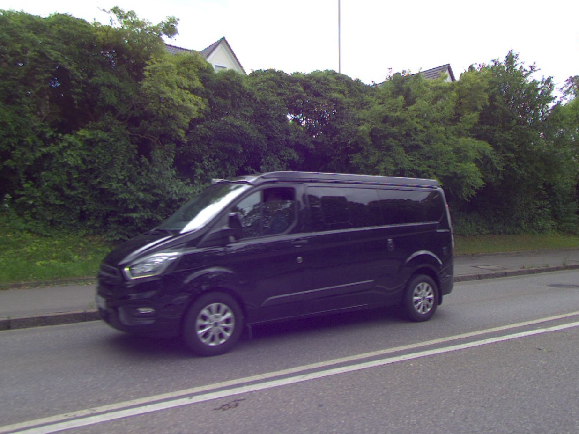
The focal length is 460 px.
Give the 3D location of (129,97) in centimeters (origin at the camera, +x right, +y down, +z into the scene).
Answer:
(-406, -291, 1151)

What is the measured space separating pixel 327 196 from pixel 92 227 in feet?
23.6

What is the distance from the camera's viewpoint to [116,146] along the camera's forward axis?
11017mm

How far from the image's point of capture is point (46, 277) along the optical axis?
8660mm

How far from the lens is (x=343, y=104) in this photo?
582 inches

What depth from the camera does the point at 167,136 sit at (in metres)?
12.4

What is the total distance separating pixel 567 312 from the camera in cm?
709

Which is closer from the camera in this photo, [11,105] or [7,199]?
[11,105]

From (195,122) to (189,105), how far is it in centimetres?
225

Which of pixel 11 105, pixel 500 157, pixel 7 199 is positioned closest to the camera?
pixel 11 105

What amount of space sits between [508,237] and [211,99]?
523 inches

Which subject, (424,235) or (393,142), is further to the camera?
(393,142)

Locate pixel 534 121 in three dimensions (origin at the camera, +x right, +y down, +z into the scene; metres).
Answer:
(9.88, -3.72, 18.79)

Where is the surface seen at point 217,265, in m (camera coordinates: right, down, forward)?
(-0.89, 0.56, 5.63)

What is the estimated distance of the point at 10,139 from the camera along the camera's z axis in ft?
33.7

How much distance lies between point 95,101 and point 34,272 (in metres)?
4.50

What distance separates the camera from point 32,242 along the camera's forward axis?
10110mm

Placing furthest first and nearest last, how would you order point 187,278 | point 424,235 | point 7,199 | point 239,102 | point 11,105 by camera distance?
point 239,102 > point 7,199 > point 11,105 > point 424,235 > point 187,278

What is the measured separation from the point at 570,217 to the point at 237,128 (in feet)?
64.9

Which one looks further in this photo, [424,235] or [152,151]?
[152,151]

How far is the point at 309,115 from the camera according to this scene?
14623 millimetres

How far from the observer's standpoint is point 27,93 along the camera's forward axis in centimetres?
1059

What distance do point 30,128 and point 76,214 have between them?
2215 mm
